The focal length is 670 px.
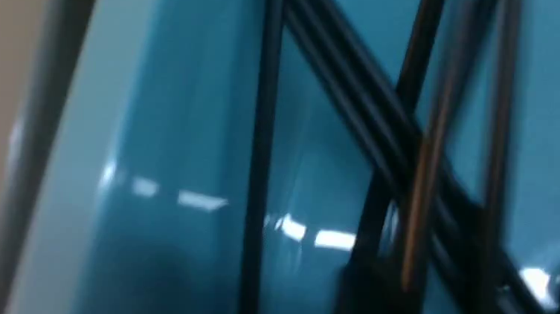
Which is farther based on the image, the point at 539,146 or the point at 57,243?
the point at 539,146

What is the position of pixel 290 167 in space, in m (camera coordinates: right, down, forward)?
(0.003, 0.003, 0.214)

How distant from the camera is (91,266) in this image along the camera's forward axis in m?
0.12

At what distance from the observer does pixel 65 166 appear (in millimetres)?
122

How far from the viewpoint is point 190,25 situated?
0.464ft

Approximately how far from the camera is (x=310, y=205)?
208mm

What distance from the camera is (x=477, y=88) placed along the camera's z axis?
209 millimetres

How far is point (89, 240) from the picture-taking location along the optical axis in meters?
0.12

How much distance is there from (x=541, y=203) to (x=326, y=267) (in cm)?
6.2

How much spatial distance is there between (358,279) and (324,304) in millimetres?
99

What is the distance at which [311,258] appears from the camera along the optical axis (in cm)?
20.5

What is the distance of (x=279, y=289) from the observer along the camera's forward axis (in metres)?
0.20

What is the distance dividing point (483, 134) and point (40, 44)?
0.13m

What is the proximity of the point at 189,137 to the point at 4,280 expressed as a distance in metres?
0.05

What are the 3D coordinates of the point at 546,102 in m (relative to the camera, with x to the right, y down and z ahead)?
(0.076, -0.016, 0.202)

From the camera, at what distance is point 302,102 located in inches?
8.37

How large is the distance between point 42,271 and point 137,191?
24 mm

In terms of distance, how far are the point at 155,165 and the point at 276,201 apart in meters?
0.07

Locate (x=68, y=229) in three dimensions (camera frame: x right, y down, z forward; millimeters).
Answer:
(-38, 13, 120)
